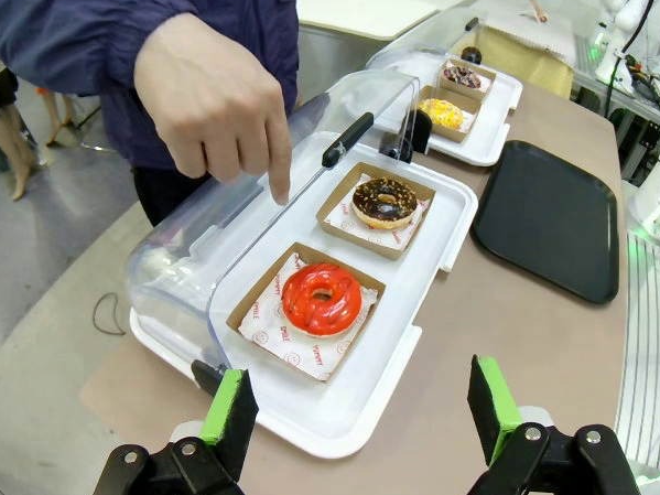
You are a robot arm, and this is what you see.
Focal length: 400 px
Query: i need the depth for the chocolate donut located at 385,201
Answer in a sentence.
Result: The chocolate donut located at 385,201 is at a depth of 566mm.
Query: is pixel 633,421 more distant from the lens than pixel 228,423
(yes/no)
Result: Yes.
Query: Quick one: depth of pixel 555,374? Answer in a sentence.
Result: Pixel 555,374 is at a depth of 429mm.
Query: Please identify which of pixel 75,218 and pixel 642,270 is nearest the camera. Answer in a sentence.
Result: Between pixel 642,270 and pixel 75,218, the nearer to the camera turns out to be pixel 642,270.
